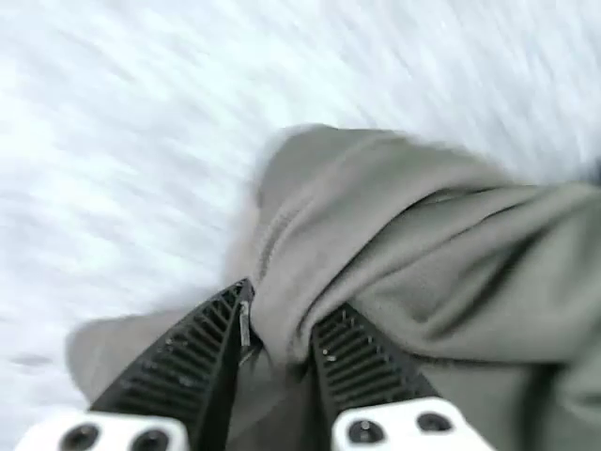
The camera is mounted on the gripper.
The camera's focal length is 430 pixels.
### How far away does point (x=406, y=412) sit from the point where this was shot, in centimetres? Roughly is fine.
About 8cm from the camera.

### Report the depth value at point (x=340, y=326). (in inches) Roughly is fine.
Close to 4in.

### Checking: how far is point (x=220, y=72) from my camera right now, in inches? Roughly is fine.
It's about 7in away.

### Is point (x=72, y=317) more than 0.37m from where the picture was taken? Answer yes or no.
No.

